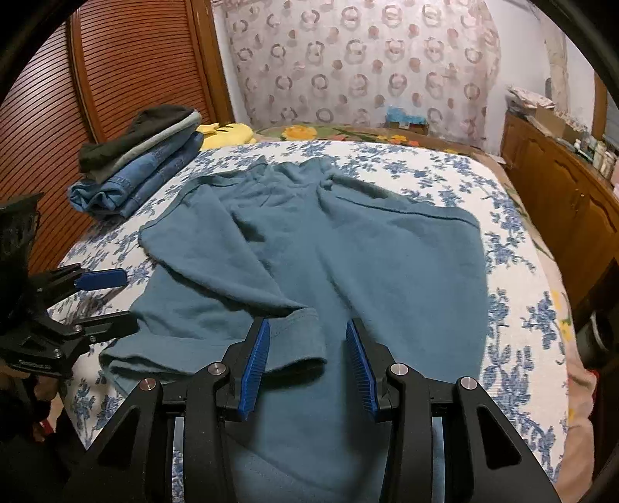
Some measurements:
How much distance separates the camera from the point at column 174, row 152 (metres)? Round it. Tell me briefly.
Depth: 0.34 meters.
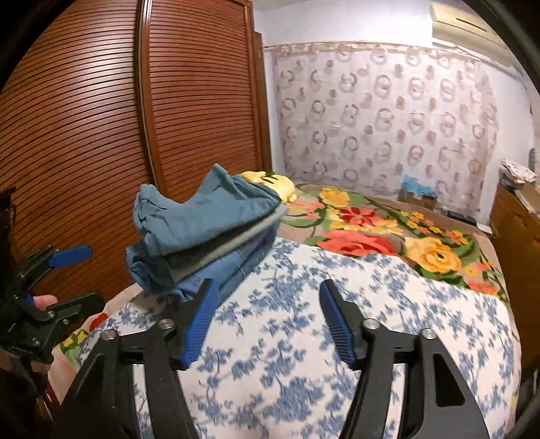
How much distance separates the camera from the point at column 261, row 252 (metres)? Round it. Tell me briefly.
Depth: 0.43 meters.
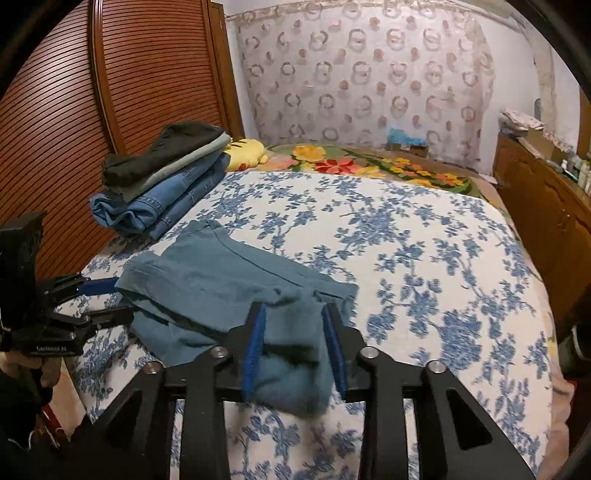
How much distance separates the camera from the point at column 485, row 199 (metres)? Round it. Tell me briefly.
Depth: 0.82 meters.
